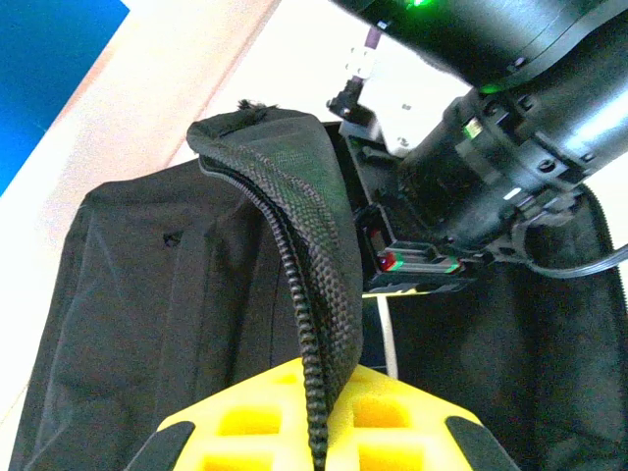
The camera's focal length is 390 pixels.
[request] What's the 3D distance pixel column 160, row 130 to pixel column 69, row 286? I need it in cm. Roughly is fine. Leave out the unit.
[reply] 26
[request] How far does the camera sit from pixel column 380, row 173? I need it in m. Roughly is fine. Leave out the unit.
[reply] 0.18
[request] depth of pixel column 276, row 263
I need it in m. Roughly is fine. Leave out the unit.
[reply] 0.30
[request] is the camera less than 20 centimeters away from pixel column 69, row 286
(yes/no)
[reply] no
